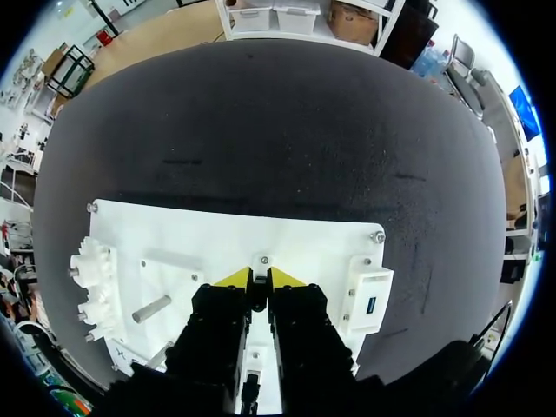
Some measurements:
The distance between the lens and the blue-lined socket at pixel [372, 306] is 97 millimetres.
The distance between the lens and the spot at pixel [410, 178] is 137 millimetres.
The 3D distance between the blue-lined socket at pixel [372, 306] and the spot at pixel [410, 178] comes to 122 millimetres.
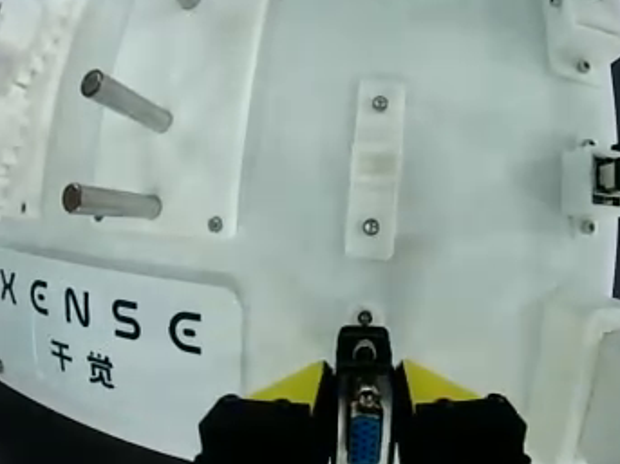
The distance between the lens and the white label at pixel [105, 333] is 133 millimetres.
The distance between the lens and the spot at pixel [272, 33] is 126 millimetres.
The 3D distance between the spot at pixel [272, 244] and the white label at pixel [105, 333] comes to 79 millimetres.
